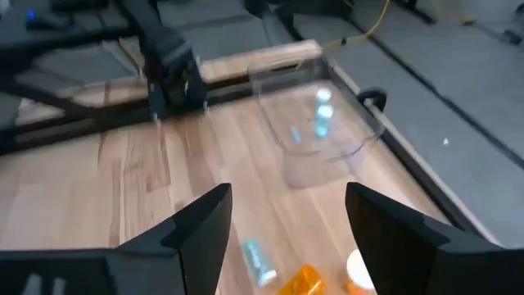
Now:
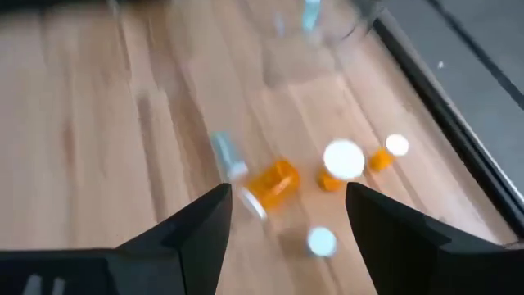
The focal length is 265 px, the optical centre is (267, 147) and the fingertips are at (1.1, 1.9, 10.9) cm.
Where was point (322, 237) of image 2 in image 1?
out of view
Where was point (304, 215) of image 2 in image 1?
out of view
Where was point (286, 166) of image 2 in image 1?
[312, 272]
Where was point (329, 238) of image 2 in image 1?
out of view
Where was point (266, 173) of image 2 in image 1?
[293, 279]
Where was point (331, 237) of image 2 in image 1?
out of view
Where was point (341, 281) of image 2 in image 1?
out of view
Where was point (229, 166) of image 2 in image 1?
[260, 273]
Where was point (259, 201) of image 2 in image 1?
out of view
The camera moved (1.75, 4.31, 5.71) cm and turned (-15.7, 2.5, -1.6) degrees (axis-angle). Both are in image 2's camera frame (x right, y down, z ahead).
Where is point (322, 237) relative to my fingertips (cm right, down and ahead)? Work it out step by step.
Same point in image 1: out of view, so can't triangulate
Estimated depth ≈ 25.7 cm
Right of the camera = (x - centre x) × depth / focal length = (322 - 267) × 25.7 / 265 = 5.3 cm
Down from the camera = (y - centre y) × depth / focal length = (237 - 147) × 25.7 / 265 = 8.7 cm
From the fingertips = (right, down, depth) - fingertips = (5.3, 8.7, 25.7) - (1.1, 1.9, 10.9) = (4.2, 6.8, 14.8) cm
Between the fingers? no
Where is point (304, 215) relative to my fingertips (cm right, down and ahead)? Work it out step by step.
Same point in image 1: out of view, so can't triangulate
Estimated depth ≈ 32.3 cm
Right of the camera = (x - centre x) × depth / focal length = (304 - 267) × 32.3 / 265 = 4.5 cm
Down from the camera = (y - centre y) × depth / focal length = (215 - 147) × 32.3 / 265 = 8.3 cm
From the fingertips = (right, down, depth) - fingertips = (4.5, 8.3, 32.3) - (1.1, 1.9, 10.9) = (3.4, 6.4, 21.4) cm
Between the fingers? no
